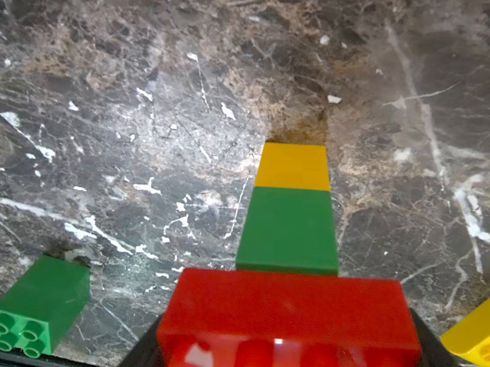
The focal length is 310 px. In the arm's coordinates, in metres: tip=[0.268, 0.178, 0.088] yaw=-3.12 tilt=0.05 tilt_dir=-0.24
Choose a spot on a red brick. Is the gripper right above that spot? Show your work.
Red brick: at (289, 321)
Going straight down, the gripper lands at: (289, 327)
Error right in the picture ≈ 0.000 m
Error up in the picture ≈ 0.020 m
Picture right, in the arm's axes = (cos(yaw), sin(yaw)) = (cos(-3.12), sin(-3.12)) = (-1.000, -0.022)
Picture up, in the arm's axes = (-sin(yaw), cos(yaw)) = (0.022, -1.000)
Move = error right × picture right + error up × picture up = 0.000 × (-1.000, -0.022) + 0.020 × (0.022, -1.000) = (0.000, -0.020) m
New position = tip + move = (0.268, 0.178) + (0.000, -0.020) = (0.268, 0.158) m
Length of the move = √(0.000² + (-0.020)²) = 0.02000 m
Lined up (within 0.02 m)? 0.02000 ≥ 0.02, so no
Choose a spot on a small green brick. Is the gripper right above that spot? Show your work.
Small green brick: at (40, 304)
Going straight down, the gripper lands at: (289, 327)
Error right in the picture ≈ -0.149 m
Error up in the picture ≈ -0.068 m (measured in the arm's xy plane; from this camera angle, the point appears above the landing spot)
Picture right, in the arm's axes = (cos(yaw), sin(yaw)) = (cos(-3.12), sin(-3.12)) = (-1.000, -0.022)
Picture up, in the arm's axes = (-sin(yaw), cos(yaw)) = (0.022, -1.000)
Move = error right × picture right + error up × picture up = -0.149 × (-1.000, -0.022) + (-0.068) × (0.022, -1.000) = (0.148, 0.071) m
New position = tip + move = (0.268, 0.178) + (0.148, 0.071) = (0.416, 0.249) m
Length of the move = √(0.148² + 0.071²) = 0.164 m
Lined up (within 0.02 m)? 0.164 ≥ 0.02, so no
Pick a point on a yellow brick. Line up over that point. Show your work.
Yellow brick: at (293, 165)
Going straight down, the gripper lands at: (289, 327)
Error right in the picture ≈ -0.002 m
Error up in the picture ≈ 0.022 m
Picture right, in the arm's axes = (cos(yaw), sin(yaw)) = (cos(-3.12), sin(-3.12)) = (-1.000, -0.022)
Picture up, in the arm's axes = (-sin(yaw), cos(yaw)) = (0.022, -1.000)
Move = error right × picture right + error up × picture up = -0.002 × (-1.000, -0.022) + 0.022 × (0.022, -1.000) = (0.002, -0.022) m
New position = tip + move = (0.268, 0.178) + (0.002, -0.022) = (0.270, 0.156) m
Length of the move = √(0.002² + (-0.022)²) = 0.022 m
Already lined up (within 0.02 m)? 0.022 ≥ 0.02, so no
